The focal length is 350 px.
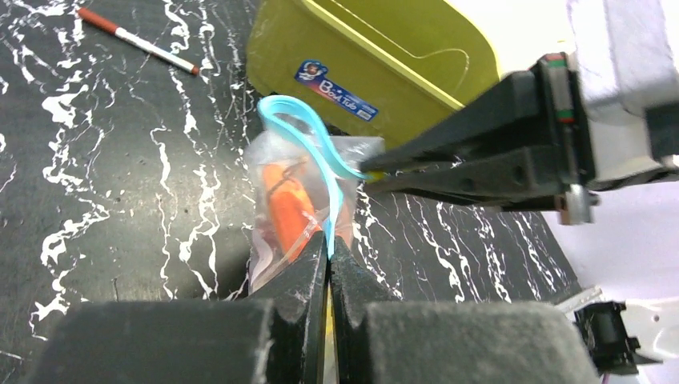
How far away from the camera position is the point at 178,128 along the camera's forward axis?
404 mm

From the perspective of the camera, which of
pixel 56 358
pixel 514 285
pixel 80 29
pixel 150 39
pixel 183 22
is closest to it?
pixel 56 358

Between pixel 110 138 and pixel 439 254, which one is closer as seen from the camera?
pixel 110 138

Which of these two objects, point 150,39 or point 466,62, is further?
point 466,62

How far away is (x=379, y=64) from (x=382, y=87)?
0.113 ft

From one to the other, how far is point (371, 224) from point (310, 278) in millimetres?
402

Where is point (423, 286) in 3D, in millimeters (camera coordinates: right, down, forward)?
(128, 129, 487)

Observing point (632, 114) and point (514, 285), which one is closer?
point (632, 114)

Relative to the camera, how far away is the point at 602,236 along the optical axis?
715 mm

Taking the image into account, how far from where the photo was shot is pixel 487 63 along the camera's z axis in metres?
0.581

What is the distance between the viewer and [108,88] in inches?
15.03

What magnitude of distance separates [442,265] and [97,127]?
0.479 meters

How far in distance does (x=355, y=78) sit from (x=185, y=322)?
0.427m

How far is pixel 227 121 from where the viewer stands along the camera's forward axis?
44.5 centimetres

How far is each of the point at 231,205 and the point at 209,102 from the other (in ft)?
0.485

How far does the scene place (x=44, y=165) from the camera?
31.6 cm

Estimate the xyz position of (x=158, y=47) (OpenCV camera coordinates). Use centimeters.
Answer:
(-22.5, -19.1, 44.2)

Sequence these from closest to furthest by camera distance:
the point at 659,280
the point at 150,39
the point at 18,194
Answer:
the point at 18,194
the point at 150,39
the point at 659,280

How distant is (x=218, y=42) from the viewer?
0.502 meters

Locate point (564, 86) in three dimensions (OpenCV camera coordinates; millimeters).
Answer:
(101, -48, 149)

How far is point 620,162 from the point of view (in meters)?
0.131

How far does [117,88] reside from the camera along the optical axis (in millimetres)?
388

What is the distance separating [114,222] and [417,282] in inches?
14.74
